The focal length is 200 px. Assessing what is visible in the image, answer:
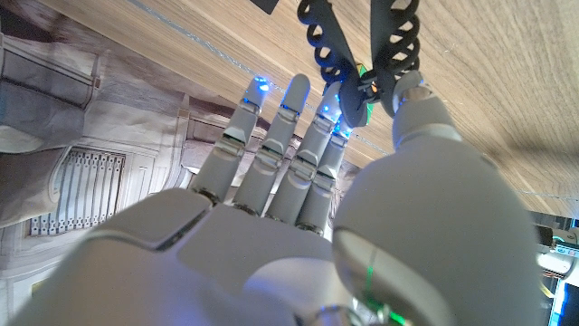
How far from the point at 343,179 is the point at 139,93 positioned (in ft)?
2.429

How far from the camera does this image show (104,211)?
18.98 inches

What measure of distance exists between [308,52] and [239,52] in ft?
0.424

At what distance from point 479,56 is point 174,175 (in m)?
0.619

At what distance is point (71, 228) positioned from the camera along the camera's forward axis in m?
0.454

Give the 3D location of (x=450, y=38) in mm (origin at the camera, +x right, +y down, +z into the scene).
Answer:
(146, -113, 188)

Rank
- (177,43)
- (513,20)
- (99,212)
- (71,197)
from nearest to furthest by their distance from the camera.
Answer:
1. (513,20)
2. (177,43)
3. (71,197)
4. (99,212)

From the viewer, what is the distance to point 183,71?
1.686 ft

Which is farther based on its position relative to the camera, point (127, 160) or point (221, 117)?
point (221, 117)

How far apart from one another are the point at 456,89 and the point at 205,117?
545 millimetres

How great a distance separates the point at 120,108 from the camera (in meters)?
0.469

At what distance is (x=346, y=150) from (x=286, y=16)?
0.501 metres

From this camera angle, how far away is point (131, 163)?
0.477 metres

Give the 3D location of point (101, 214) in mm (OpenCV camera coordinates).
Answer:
(-455, 97, 482)

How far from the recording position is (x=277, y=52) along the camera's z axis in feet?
0.987

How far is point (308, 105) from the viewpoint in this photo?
446 millimetres

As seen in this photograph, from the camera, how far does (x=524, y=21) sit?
155 mm

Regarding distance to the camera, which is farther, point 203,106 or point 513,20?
point 203,106

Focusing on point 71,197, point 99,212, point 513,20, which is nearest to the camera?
point 513,20

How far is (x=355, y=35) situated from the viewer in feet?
0.729

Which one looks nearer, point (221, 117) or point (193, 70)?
point (193, 70)

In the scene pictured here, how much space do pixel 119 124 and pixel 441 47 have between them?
607 millimetres

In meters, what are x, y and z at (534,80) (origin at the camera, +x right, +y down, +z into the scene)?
(0.236, -0.081, 0.199)
